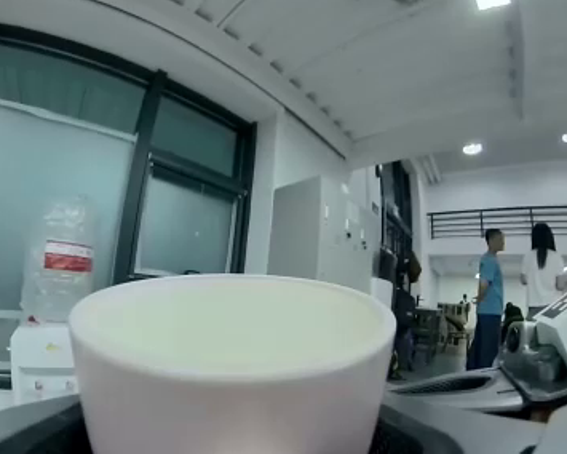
How far from the camera would you say the surface at (x=436, y=253) is? In feet, please. No need to be exact. Format: JSON
Answer:
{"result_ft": 20}
the depth at the surface at (x=400, y=288)? In feet, please. No need to be exact. Format: JSON
Answer:
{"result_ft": 9}
For my depth test, please say which of the dispenser at (x=42, y=354) and the surface at (x=364, y=290) is the farther object. Format: JSON
Answer:
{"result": "surface at (x=364, y=290)"}
